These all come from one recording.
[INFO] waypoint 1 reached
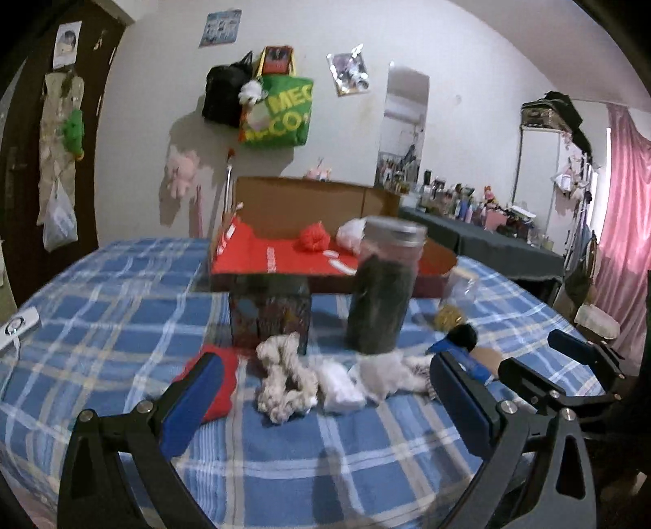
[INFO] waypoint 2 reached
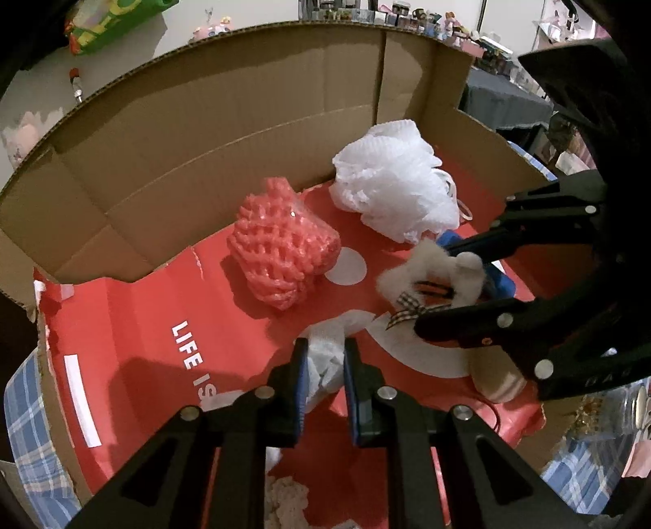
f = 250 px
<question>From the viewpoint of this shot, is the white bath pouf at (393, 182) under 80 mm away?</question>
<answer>No</answer>
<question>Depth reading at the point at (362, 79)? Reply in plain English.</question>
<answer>About 134 mm from the camera.</answer>
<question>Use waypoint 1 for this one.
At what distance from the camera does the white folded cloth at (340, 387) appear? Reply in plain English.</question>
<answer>The depth is 174 mm.</answer>
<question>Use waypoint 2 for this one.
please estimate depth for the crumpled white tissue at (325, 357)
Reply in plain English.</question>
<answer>Somewhere near 107 mm.</answer>
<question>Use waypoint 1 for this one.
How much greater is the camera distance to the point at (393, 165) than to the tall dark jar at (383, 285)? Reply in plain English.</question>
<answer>About 1134 mm.</answer>
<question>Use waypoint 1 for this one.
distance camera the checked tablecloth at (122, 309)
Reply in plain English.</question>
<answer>Estimated at 230 mm.</answer>
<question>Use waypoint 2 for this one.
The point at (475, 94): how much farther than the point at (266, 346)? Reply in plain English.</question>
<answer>It's 273 mm deeper.</answer>
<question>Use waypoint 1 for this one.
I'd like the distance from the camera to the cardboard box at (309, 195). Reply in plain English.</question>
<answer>The depth is 514 mm.</answer>
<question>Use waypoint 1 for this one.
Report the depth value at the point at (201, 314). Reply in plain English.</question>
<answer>That's 255 mm.</answer>
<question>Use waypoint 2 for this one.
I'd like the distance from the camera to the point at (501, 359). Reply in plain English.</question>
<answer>129 mm or so.</answer>
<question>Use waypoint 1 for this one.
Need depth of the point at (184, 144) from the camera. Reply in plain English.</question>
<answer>The camera is 1038 mm from the point at (184, 144).</answer>
